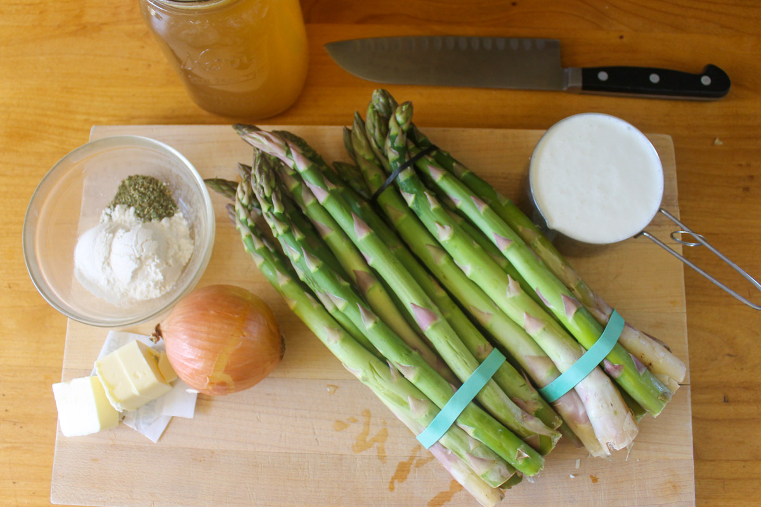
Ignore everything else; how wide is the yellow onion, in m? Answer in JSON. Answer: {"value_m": 0.083}
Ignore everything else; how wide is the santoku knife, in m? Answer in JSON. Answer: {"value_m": 0.037}
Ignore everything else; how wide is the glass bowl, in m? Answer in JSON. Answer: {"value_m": 0.129}
